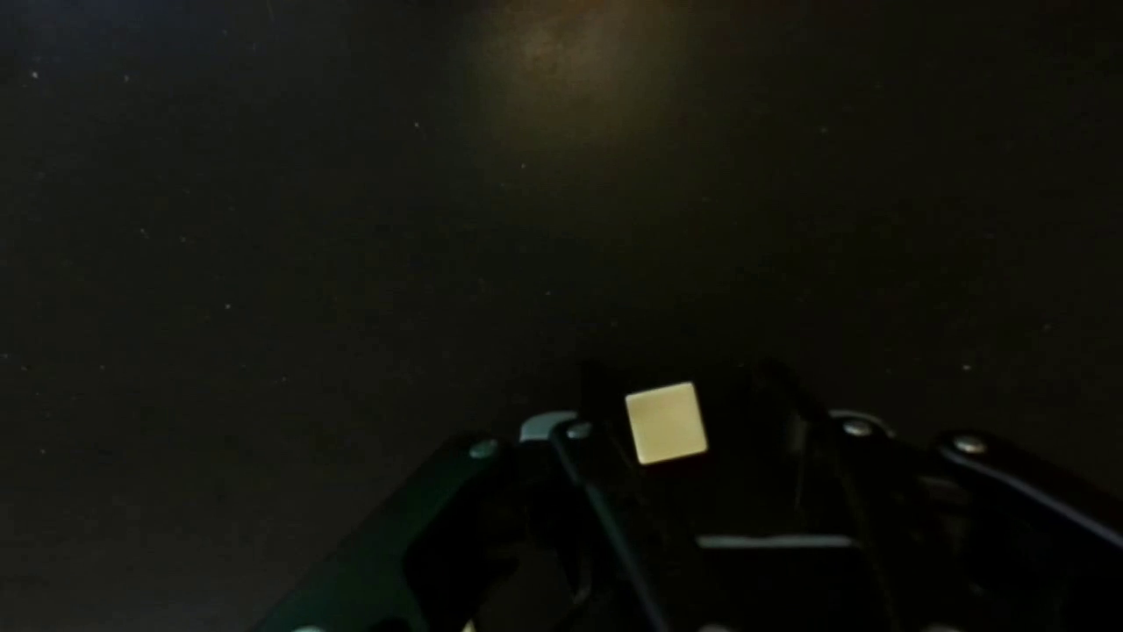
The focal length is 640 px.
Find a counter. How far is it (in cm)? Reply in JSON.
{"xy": [263, 220], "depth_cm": 18.6}
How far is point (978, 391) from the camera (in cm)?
17.4
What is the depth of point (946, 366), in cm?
17.5
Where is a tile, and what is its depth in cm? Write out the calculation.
Position in the image: (666, 422)
Edge pixels: (658, 388), (674, 459)
Span in the image = sqrt((674 - 658)^2 + (459 - 388)^2) = 73 px
True span ≈ 2.0 cm
Depth = focal length * true span / span in the image = 640 * 2.0 / 73 = 17.5 cm
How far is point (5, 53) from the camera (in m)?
0.194
